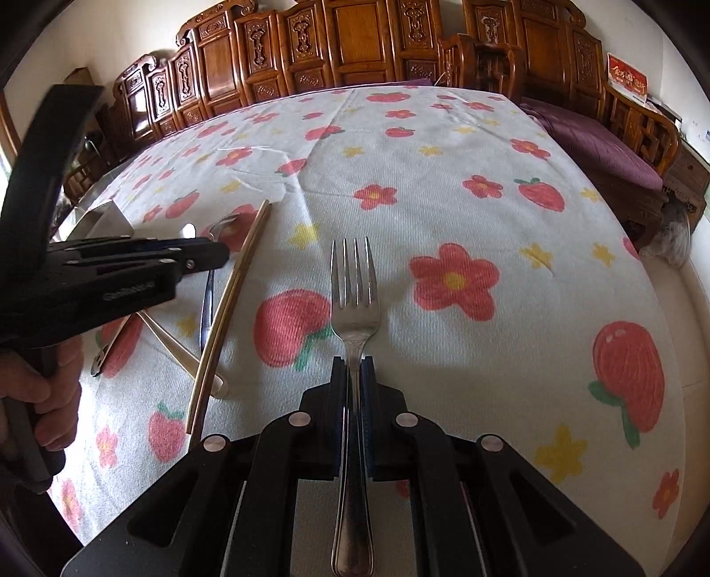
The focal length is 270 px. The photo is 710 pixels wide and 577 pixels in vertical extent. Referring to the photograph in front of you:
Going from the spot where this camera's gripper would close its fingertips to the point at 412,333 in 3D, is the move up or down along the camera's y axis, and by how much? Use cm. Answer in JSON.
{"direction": "up", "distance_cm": 1.9}

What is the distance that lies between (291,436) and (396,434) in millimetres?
32

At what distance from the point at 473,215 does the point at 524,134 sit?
233 millimetres

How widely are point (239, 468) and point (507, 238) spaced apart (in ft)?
0.644

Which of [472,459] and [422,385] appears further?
[422,385]

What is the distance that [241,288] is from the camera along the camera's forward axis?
17.3 centimetres

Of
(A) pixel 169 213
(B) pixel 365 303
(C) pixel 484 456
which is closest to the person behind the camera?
(C) pixel 484 456

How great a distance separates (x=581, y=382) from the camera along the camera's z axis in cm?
10.4

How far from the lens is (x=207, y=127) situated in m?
0.492

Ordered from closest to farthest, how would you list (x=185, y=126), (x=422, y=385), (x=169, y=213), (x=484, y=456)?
(x=484, y=456), (x=422, y=385), (x=169, y=213), (x=185, y=126)

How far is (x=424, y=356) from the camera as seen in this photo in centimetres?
13.0

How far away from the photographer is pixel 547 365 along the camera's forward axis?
0.114 m

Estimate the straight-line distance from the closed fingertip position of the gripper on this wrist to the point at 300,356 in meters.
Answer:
0.031

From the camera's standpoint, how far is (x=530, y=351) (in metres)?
0.121

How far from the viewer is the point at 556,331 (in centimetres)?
12.3

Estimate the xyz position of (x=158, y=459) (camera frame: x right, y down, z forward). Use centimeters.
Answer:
(-11.5, 9.5, 11.0)

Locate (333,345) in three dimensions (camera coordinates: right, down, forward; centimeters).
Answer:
(-1.1, 2.4, 14.1)

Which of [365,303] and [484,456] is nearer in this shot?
[484,456]

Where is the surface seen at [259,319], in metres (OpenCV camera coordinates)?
(-0.056, 0.012, 0.157)

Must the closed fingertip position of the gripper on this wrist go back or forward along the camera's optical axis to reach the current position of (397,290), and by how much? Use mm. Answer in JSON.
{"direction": "forward", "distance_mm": 25}

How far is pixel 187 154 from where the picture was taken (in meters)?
0.392

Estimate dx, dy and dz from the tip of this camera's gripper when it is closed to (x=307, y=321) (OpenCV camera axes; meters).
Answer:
(-0.027, -0.024, 0.022)

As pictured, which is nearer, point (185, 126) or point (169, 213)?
point (169, 213)

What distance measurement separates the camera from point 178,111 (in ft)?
3.392

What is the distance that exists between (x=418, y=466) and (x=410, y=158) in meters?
0.259

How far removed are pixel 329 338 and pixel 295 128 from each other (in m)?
0.343

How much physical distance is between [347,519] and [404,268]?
0.138 m
